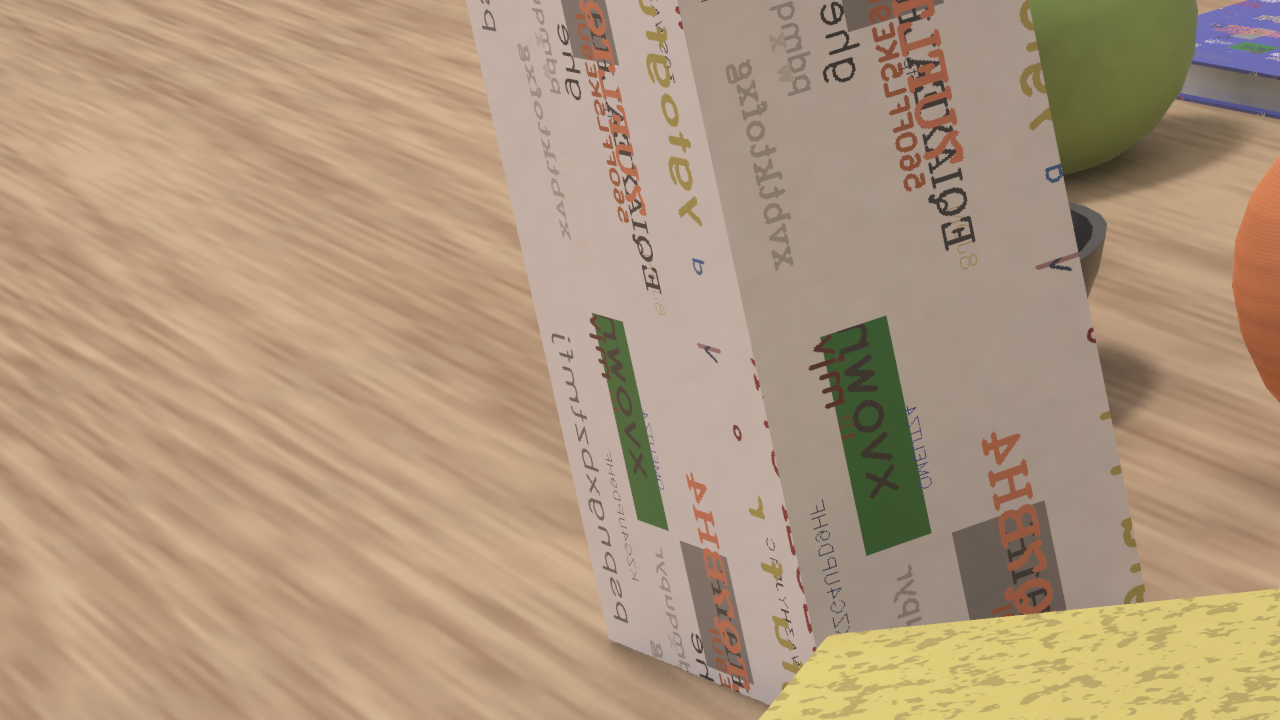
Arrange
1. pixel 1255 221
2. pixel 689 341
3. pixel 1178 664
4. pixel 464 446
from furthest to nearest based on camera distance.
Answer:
pixel 464 446 > pixel 1255 221 > pixel 689 341 > pixel 1178 664

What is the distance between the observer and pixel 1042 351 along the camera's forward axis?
932 mm

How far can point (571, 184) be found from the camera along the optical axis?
0.957 meters

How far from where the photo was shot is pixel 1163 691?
2.671 feet

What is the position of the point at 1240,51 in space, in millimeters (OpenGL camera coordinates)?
(151, 78, -1343)

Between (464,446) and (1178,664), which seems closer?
(1178,664)

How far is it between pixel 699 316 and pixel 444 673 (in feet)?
0.390

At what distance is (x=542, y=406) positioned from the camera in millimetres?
1191

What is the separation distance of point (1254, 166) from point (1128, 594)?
13.42 inches

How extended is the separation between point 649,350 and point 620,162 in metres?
0.036

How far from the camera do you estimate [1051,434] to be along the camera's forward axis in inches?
36.79

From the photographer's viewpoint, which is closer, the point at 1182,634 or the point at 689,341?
the point at 1182,634

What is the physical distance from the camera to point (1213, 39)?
136.4cm

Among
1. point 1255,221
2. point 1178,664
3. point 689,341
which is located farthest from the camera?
point 1255,221

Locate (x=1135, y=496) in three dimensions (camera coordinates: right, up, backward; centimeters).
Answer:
(9.5, -2.6, -102.5)

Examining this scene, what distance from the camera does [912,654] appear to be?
859 mm

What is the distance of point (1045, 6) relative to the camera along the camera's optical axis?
4.131 feet

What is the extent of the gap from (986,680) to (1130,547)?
113 millimetres

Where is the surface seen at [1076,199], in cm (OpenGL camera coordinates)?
(10.4, 3.8, -127.6)

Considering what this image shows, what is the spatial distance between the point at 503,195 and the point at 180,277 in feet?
0.291

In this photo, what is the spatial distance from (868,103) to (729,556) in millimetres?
87

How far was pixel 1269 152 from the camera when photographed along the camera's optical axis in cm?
128.0

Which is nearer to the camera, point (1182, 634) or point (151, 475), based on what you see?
point (1182, 634)
